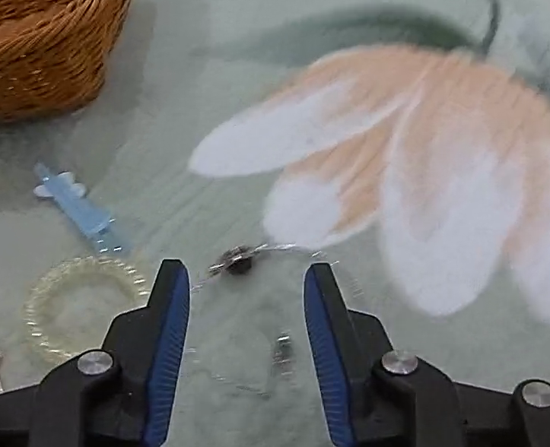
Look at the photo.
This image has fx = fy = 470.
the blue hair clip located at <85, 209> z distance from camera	19 cm
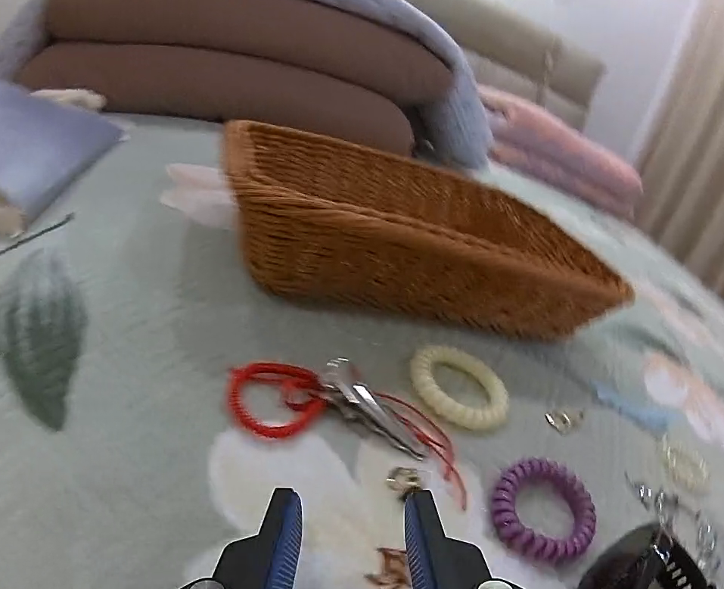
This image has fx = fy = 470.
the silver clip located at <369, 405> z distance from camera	19 cm
